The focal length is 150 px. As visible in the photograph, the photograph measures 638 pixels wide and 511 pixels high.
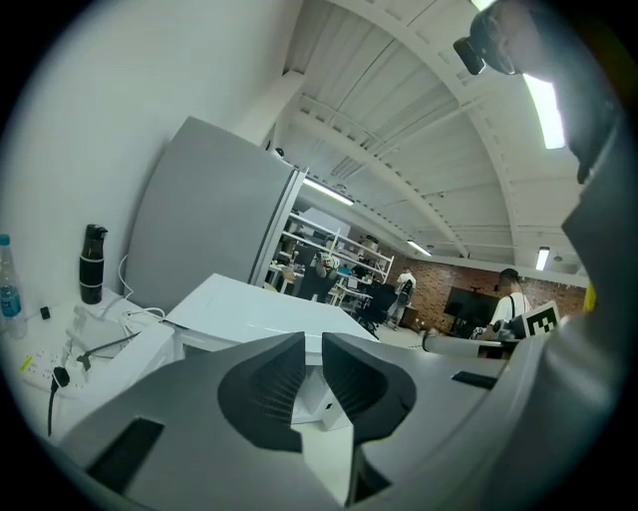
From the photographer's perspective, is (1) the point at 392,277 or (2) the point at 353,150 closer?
(2) the point at 353,150

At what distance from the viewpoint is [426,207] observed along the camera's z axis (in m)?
2.504

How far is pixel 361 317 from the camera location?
3.232m

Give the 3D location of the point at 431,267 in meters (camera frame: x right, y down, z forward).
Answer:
(3.780, 0.405, 4.390)

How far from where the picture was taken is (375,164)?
204.6 cm

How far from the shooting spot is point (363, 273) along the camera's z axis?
13.807ft

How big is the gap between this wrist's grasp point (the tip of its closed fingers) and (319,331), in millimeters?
220

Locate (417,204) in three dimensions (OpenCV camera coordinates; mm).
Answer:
(1819, -959, 2423)

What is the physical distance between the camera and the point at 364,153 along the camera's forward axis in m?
1.967

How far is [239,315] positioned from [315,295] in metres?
1.929

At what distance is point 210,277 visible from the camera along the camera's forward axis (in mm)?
338

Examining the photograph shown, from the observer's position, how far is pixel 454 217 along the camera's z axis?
2471mm

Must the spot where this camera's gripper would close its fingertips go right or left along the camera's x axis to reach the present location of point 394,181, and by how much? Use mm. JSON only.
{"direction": "right", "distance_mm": 1238}

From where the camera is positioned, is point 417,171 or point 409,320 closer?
point 417,171

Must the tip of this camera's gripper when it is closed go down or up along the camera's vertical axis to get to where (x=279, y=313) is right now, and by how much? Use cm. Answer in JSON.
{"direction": "down", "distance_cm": 7.5}

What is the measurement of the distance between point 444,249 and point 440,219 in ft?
6.664

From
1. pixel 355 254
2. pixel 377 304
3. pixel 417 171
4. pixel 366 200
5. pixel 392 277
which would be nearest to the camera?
pixel 417 171

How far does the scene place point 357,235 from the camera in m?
4.604

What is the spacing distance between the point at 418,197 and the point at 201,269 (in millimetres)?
3185

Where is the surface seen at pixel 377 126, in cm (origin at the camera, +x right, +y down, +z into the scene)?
(72.6, -160.9, 146.1)

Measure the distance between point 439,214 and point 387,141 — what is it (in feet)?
6.768

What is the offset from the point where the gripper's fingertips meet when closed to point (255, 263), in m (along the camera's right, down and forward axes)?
(-0.253, -0.022, 0.453)

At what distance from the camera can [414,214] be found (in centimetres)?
315.6

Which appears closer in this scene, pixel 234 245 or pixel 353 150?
pixel 234 245

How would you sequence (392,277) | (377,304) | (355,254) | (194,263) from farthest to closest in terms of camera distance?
(392,277), (355,254), (377,304), (194,263)

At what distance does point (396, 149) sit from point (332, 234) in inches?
88.51

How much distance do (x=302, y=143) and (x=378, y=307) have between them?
349.2 cm
